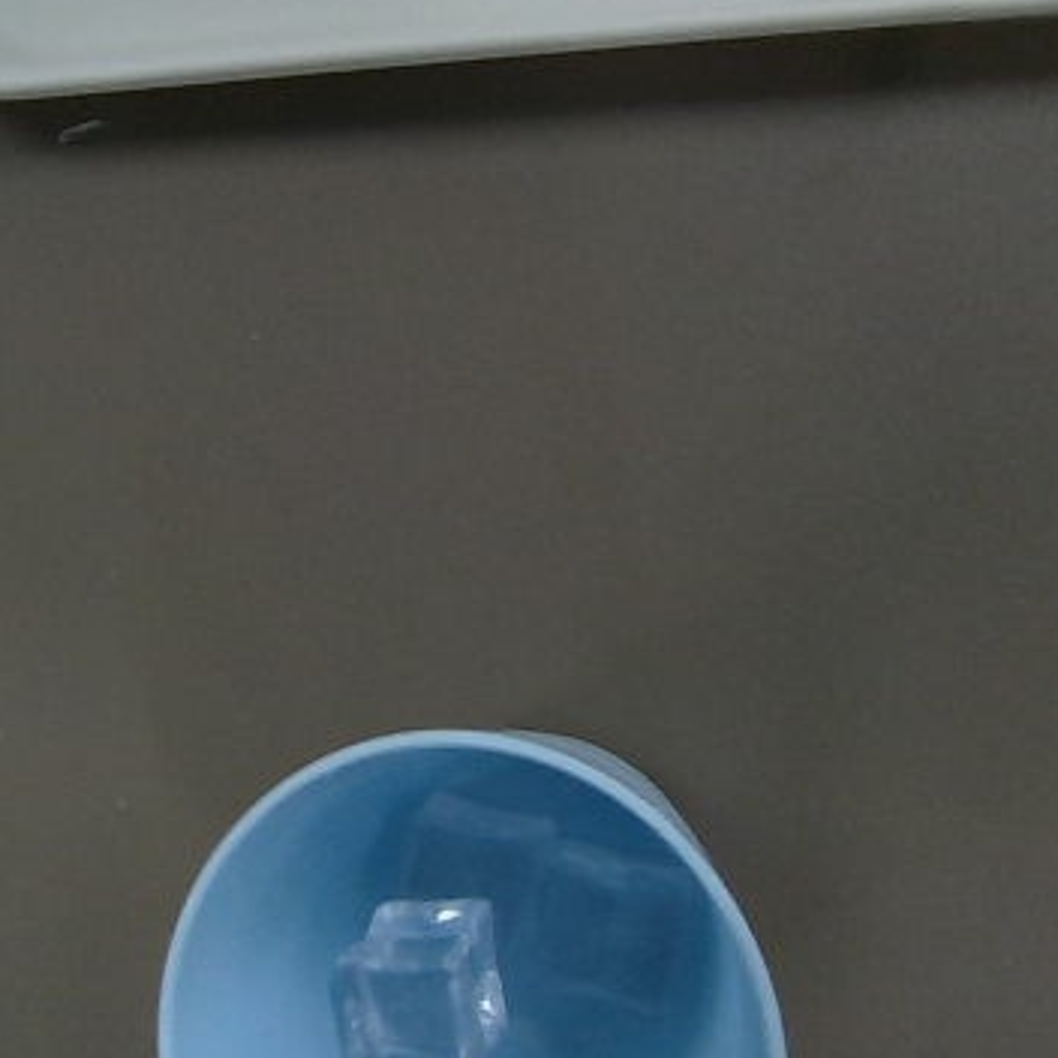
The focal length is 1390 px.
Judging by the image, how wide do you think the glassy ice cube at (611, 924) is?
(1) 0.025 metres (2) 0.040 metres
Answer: (1)
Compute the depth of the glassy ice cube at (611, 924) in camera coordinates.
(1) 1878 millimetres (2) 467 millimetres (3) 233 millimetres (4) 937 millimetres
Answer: (3)
